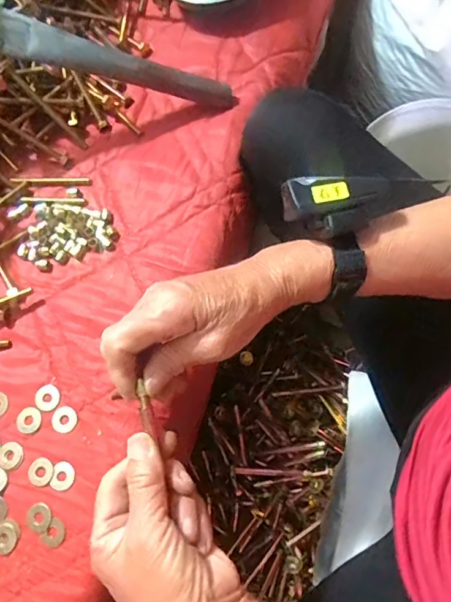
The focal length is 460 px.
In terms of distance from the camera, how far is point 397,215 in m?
0.336

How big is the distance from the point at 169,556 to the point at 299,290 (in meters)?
0.178

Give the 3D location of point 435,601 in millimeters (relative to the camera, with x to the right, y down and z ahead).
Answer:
(144, 205, 314)

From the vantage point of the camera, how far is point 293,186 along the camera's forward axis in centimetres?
31.1

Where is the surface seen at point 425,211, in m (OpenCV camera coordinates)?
(0.146, -0.066, 0.332)

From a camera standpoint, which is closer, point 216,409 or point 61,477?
point 61,477

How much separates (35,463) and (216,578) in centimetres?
19.9

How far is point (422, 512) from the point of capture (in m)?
0.335

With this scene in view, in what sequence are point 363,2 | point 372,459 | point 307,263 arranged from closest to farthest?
point 307,263 < point 372,459 < point 363,2

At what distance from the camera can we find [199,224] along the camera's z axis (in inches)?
17.29

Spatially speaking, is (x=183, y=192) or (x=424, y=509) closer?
(x=424, y=509)

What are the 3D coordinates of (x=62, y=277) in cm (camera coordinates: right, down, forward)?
(-15.6, -2.3, 43.8)

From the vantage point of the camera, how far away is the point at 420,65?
61.5cm

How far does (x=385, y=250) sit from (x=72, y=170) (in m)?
0.330

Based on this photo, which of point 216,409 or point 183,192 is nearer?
point 183,192

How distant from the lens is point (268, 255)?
0.326 meters

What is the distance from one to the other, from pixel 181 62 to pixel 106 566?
48.1 cm

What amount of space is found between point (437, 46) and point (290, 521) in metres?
0.633

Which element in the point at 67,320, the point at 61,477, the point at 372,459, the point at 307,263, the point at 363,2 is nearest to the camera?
the point at 307,263

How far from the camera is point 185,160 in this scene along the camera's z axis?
1.496 feet

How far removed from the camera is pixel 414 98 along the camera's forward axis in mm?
666

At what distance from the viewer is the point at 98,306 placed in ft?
1.384

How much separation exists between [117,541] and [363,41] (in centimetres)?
71.7
